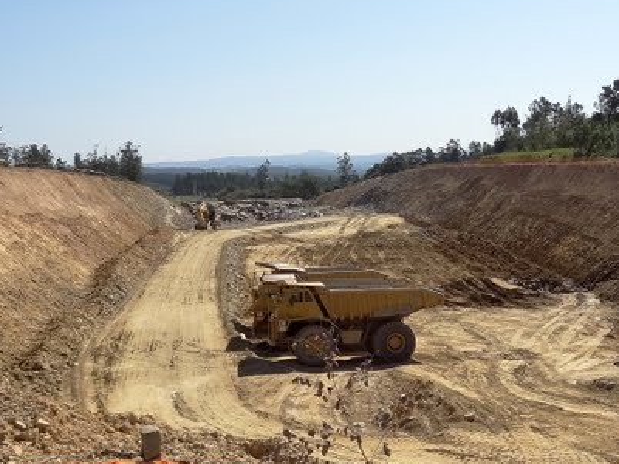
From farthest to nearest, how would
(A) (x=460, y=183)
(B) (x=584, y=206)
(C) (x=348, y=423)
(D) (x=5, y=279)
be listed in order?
(A) (x=460, y=183) → (B) (x=584, y=206) → (D) (x=5, y=279) → (C) (x=348, y=423)

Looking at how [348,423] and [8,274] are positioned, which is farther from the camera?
[8,274]

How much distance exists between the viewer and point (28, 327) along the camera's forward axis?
1831 cm

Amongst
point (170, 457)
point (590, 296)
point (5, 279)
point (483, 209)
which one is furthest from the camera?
point (483, 209)

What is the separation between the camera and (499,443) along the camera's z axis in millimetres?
11389

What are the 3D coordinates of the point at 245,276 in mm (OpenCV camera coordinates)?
(-2243, 1588, 26471)

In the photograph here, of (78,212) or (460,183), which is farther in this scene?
(460,183)

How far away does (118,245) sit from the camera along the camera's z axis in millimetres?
33055

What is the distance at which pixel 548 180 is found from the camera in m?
37.8

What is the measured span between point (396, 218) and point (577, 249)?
1703 centimetres

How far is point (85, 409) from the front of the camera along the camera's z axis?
13.2 metres

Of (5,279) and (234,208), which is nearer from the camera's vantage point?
(5,279)

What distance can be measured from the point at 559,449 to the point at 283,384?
5525mm

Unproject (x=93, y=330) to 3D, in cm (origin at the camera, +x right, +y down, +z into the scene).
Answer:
(-553, 255, 1939)

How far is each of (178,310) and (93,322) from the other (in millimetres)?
2483

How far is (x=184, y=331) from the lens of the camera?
19059mm

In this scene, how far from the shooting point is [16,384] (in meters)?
14.3

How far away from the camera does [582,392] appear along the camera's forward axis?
46.6ft

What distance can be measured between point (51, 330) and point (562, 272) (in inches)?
735

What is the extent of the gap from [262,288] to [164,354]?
2933 mm

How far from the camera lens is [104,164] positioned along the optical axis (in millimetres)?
68659

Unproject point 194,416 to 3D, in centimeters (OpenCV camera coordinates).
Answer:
(-197, 318, 1274)

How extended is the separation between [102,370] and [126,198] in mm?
29998
